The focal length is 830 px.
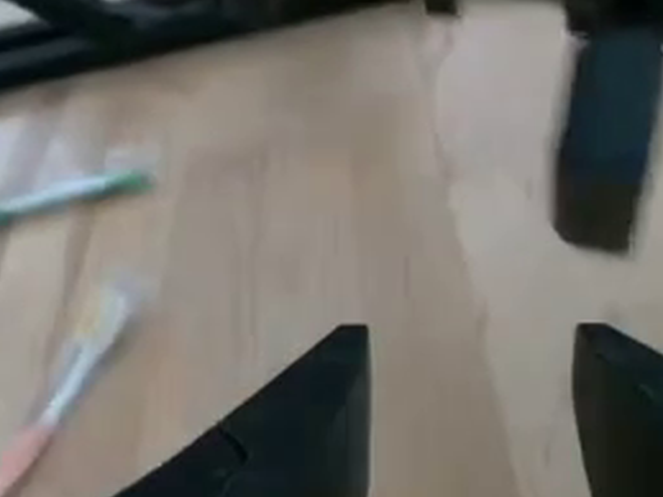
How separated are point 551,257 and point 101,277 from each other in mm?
217

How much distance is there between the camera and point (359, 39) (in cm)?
52.9

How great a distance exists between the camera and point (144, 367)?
36.0 cm

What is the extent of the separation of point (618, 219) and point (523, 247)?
0.592 feet

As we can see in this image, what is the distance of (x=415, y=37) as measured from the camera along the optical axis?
1.689 feet

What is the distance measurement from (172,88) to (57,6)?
99 mm

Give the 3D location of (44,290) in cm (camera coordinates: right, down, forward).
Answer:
(-14.0, 2.0, 41.8)

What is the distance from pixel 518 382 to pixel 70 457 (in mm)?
177

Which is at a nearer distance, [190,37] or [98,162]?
[98,162]

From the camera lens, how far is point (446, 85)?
1.518 ft

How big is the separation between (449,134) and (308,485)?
14.82 inches

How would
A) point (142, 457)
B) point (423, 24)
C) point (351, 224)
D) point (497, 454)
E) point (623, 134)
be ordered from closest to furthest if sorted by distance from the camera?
point (623, 134) → point (497, 454) → point (142, 457) → point (351, 224) → point (423, 24)

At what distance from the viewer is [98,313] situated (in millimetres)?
390

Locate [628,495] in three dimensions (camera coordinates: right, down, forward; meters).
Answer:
(0.031, 0.026, 0.085)

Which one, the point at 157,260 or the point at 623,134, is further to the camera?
the point at 157,260

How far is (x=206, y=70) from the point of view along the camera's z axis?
1.795 feet

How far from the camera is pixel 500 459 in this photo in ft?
0.929

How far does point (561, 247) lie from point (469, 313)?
0.169 ft

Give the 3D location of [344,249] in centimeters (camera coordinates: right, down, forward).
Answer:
(0.7, 0.0, 38.4)

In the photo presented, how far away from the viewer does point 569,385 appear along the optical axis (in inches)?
11.71

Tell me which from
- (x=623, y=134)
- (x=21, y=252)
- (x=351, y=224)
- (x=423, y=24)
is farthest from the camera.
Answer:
(x=423, y=24)

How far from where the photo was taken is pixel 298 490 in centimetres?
6.4
